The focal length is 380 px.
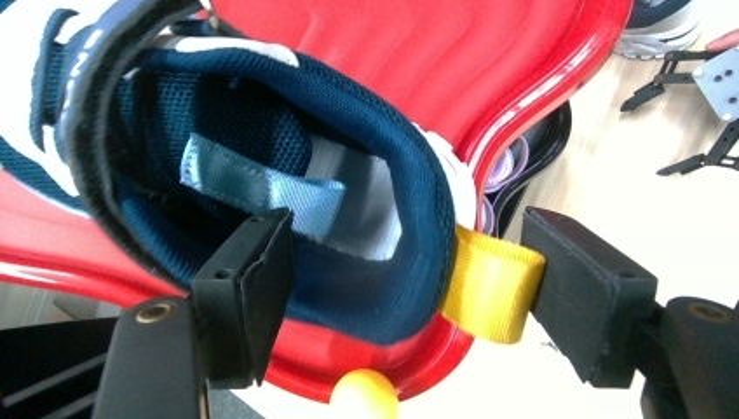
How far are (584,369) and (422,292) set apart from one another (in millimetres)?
43

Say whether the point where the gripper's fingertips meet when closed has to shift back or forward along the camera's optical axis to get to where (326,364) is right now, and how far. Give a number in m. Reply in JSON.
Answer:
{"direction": "forward", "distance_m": 0.076}

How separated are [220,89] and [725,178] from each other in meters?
0.513

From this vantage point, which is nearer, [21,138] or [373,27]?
[21,138]

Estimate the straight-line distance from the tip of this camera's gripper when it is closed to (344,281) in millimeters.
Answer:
29

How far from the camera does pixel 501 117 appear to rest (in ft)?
0.605

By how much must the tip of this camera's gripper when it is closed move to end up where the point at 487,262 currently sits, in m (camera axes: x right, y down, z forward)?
(0.016, 0.006, -0.027)

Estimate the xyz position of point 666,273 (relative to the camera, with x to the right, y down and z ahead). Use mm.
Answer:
(328, 71, 411)

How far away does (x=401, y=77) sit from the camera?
18.7 centimetres

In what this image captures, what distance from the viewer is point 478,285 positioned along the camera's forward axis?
0.087 metres

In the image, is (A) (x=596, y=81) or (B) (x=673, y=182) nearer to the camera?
(B) (x=673, y=182)

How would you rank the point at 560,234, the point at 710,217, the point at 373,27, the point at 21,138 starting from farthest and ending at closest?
1. the point at 710,217
2. the point at 373,27
3. the point at 21,138
4. the point at 560,234

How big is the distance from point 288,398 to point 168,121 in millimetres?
542

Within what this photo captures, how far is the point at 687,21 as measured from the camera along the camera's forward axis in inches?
15.51

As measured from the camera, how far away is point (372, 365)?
18.9 cm

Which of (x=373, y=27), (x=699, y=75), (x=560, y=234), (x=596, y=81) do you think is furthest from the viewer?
(x=596, y=81)

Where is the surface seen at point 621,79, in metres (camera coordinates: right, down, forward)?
(0.298, -0.152, 0.440)

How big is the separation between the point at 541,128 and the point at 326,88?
330mm

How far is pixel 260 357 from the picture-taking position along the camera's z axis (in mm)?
76

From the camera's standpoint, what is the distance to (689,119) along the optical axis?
0.414 meters

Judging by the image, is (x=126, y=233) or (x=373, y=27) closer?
(x=126, y=233)

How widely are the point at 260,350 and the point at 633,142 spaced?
494mm

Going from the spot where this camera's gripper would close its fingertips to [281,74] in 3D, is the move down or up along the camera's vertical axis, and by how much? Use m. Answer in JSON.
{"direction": "up", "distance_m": 0.042}

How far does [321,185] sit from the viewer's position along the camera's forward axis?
12.8cm

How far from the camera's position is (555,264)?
82 mm

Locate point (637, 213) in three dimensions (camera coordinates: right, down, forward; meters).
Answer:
(0.305, 0.006, 0.425)

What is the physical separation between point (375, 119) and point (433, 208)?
0.029 metres
